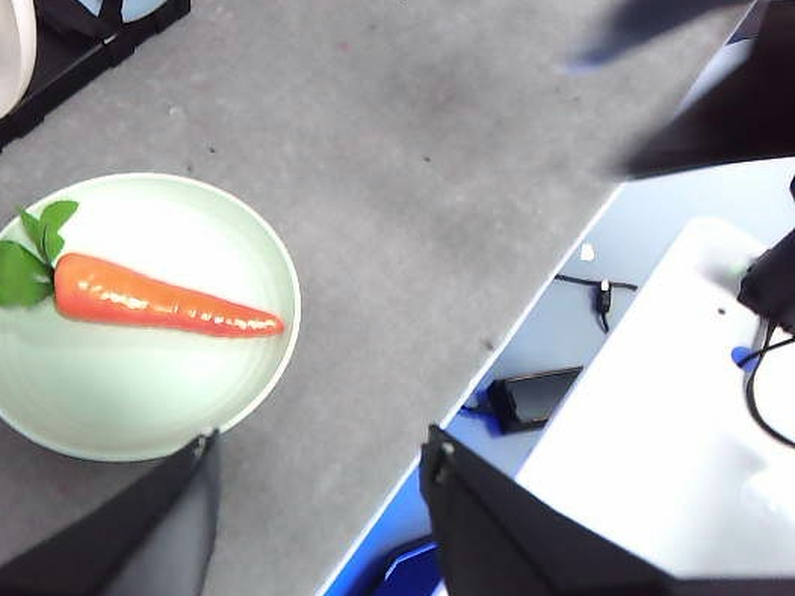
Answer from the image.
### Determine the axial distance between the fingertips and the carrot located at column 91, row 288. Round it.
28 cm.

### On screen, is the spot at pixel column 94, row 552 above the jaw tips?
No.

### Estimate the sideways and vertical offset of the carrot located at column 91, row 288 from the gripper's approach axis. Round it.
Left: 14 cm, down: 6 cm.

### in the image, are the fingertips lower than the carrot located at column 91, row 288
Yes.

